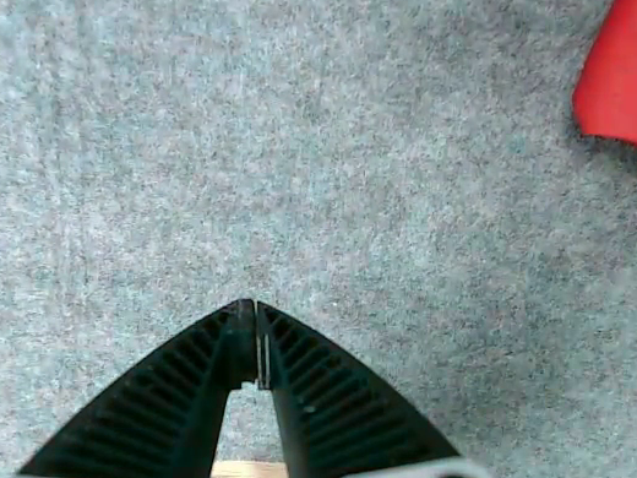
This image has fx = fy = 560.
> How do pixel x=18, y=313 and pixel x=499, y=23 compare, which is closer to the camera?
Pixel x=499, y=23.
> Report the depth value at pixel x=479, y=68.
20.0 centimetres.
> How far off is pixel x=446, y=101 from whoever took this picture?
20.4 centimetres.
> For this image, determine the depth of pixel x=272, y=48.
19.1 centimetres.
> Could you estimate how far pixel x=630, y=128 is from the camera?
18.9 centimetres.
